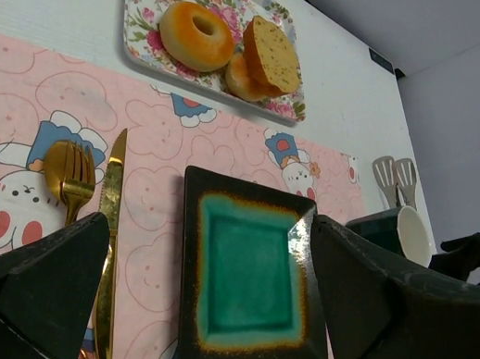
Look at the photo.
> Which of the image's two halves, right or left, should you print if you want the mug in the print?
right
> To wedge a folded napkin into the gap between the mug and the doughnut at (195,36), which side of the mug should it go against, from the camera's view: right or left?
left
